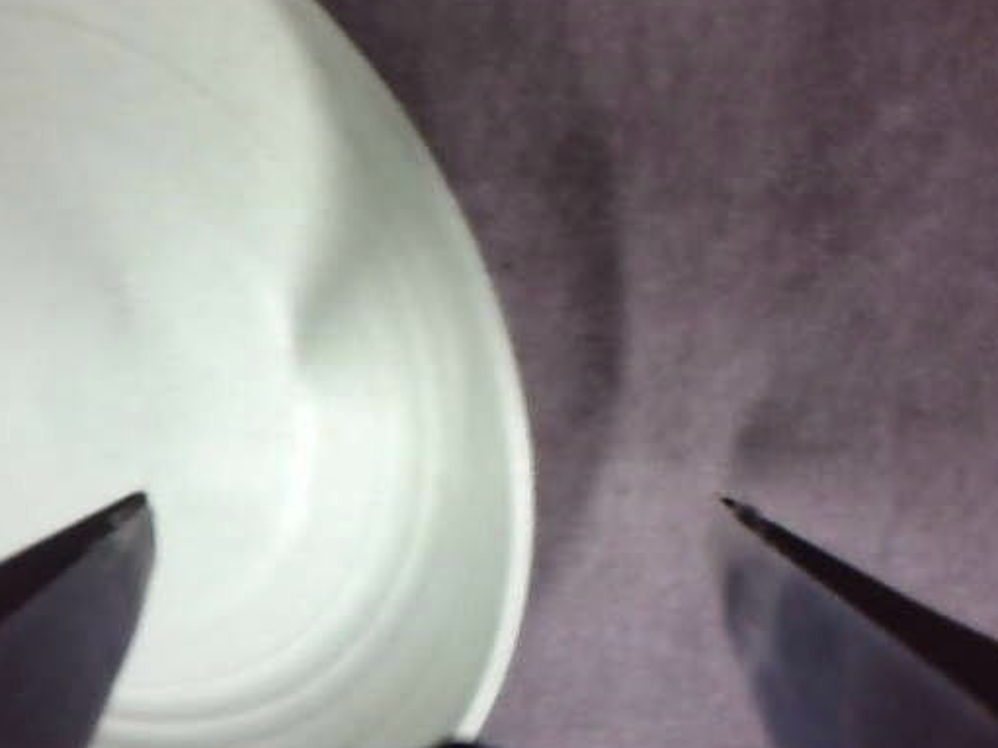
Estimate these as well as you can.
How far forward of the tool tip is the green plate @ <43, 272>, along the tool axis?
48 mm
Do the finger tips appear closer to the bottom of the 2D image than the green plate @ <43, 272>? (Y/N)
Y
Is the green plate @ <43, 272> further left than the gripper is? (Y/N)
Y
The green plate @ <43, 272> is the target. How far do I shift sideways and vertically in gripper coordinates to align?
77 mm to the left, then 24 mm up
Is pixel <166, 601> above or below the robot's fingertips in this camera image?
below
